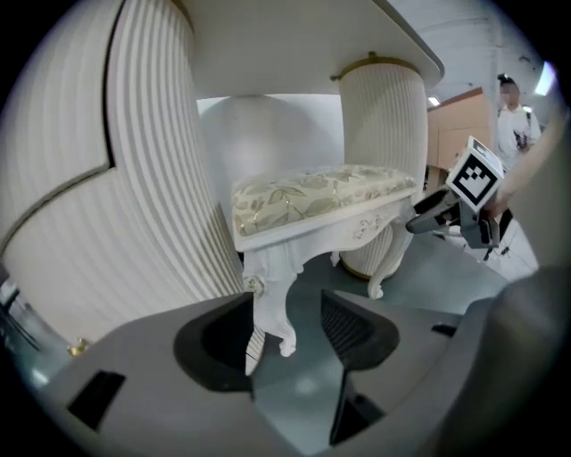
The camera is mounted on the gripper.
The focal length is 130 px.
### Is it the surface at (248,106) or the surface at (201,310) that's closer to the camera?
the surface at (201,310)

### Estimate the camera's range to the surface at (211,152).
19.1 inches

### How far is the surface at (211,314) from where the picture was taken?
2.0 inches

